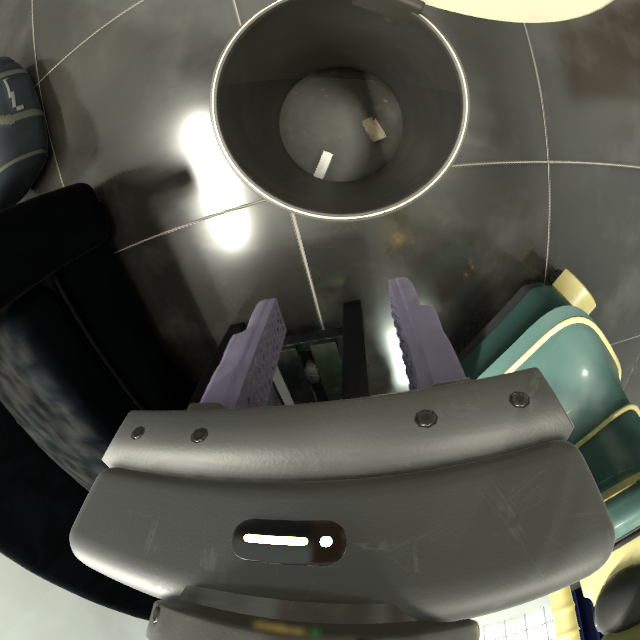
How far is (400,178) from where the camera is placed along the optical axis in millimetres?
358

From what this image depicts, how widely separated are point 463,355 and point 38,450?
1241mm

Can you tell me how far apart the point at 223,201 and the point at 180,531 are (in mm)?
671

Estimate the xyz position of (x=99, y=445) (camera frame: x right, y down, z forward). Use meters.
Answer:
(-0.473, 0.269, 0.504)

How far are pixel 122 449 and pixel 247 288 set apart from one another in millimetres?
683

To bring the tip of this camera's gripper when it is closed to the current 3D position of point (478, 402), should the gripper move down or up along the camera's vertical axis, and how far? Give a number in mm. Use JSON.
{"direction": "down", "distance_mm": 24}

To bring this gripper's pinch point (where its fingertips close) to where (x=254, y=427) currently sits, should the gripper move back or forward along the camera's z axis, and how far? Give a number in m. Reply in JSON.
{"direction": "back", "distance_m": 0.088}

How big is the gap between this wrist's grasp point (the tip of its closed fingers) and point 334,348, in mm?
480

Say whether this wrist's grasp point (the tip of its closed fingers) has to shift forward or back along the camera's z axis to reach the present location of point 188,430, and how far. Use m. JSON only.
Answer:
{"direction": "back", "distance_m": 0.086}

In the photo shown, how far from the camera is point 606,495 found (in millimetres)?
213

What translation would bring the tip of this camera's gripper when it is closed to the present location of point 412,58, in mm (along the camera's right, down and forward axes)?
(105, -311, 114)

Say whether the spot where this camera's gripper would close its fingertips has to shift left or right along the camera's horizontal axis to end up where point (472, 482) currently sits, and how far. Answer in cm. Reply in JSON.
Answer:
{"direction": "right", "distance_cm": 1.8}

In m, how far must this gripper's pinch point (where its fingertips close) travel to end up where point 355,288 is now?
0.565

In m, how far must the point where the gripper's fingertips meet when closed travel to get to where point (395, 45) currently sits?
0.359

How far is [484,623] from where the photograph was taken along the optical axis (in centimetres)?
78.6

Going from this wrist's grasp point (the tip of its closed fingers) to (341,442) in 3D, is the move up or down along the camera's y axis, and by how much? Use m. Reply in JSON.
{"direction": "down", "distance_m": 0.031}

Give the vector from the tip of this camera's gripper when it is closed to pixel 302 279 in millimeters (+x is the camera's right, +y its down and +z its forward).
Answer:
(-48, -86, 552)

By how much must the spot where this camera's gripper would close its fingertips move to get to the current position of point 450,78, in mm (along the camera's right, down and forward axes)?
(123, -234, 69)

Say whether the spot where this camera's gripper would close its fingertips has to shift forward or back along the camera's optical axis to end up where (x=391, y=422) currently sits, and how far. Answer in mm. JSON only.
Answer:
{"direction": "back", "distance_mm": 95}

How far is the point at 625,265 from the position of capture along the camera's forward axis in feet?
1.916
